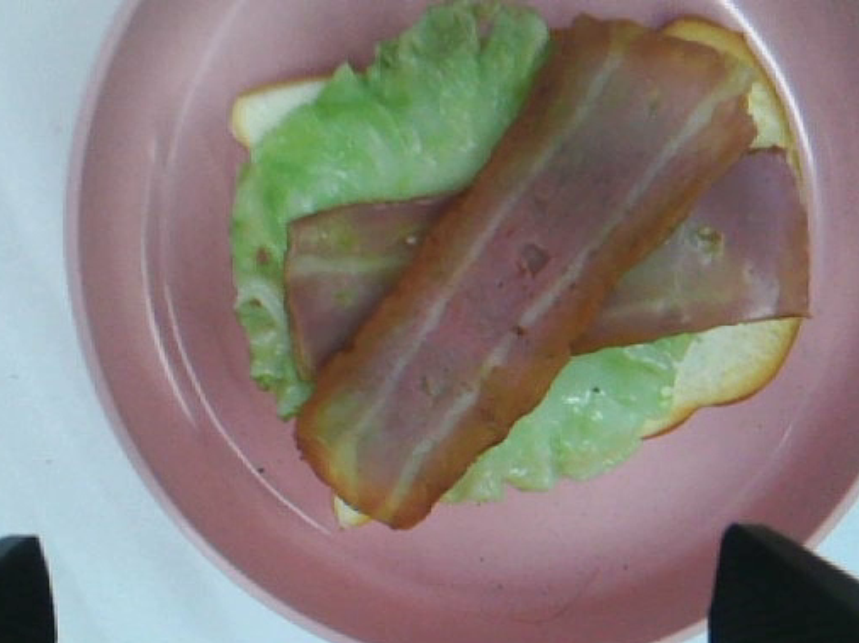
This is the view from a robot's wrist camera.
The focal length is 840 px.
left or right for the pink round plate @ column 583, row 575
Right.
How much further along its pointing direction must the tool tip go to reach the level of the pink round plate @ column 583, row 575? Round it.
10 cm.
